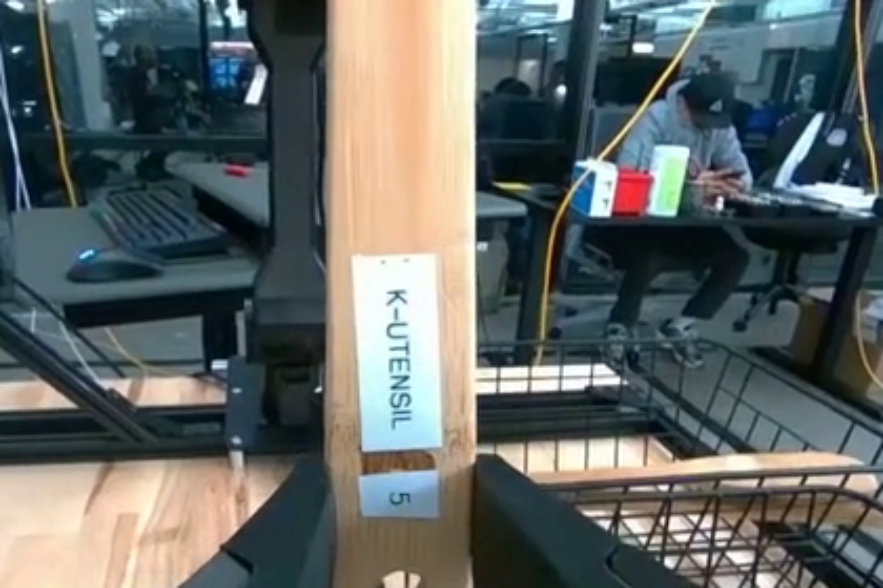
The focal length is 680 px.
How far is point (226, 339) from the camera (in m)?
1.006
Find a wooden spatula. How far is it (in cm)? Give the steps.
Location: (400, 421)
Edges: (329, 344), (474, 344)
Apparent size = 474 - 329 = 145 px
Physical size ≈ 2.1 cm
Depth = focal length * physical size / apparent size = 680 * 2.1 / 145 = 9.8 cm
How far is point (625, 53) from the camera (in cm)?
349.4
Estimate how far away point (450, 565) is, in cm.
10.0
